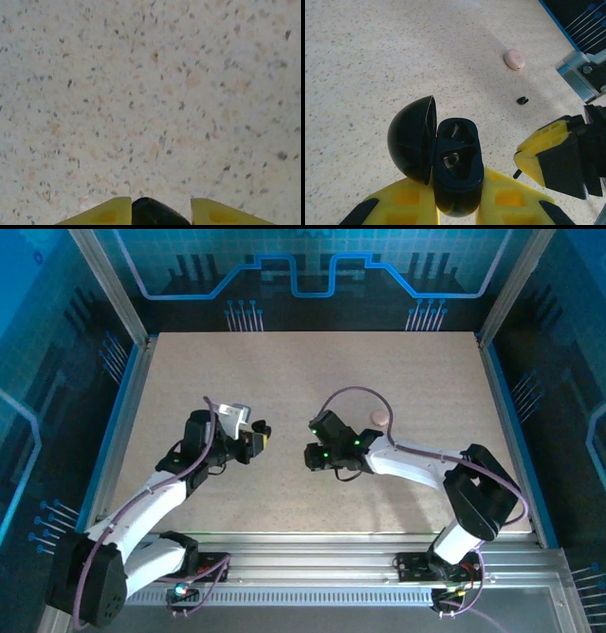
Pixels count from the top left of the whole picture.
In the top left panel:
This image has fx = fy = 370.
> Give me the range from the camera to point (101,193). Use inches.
7.1 in
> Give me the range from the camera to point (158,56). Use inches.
6.5 in
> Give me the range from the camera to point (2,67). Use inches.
7.9 in
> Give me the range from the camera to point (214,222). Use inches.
3.1 in
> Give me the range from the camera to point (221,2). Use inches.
6.0 in
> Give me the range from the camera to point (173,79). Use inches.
6.4 in
